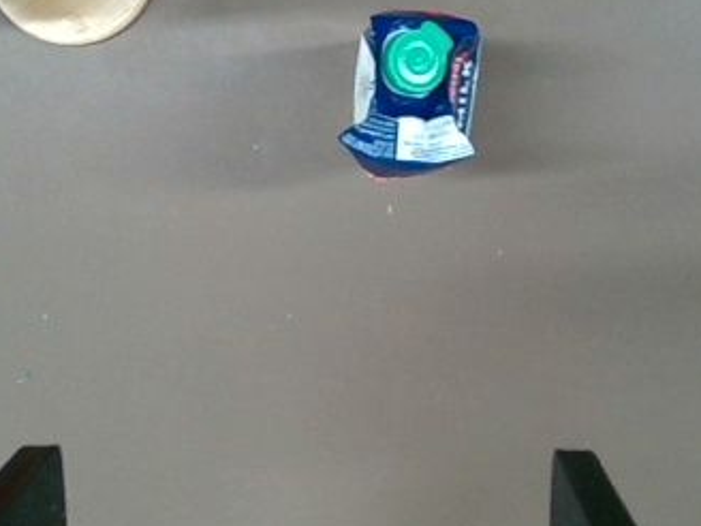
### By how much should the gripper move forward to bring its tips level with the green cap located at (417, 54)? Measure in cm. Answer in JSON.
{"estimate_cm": 25.0}

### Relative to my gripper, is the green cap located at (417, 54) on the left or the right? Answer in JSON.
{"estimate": "right"}

